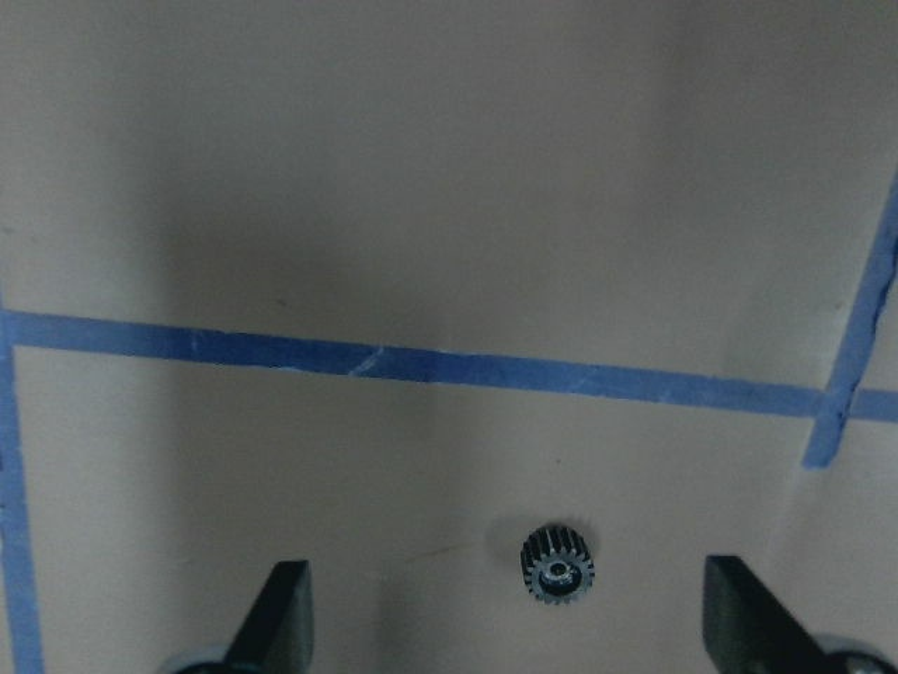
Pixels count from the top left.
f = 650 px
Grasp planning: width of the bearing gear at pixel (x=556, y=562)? 2.2 centimetres
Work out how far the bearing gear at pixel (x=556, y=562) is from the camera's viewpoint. 20.0 centimetres
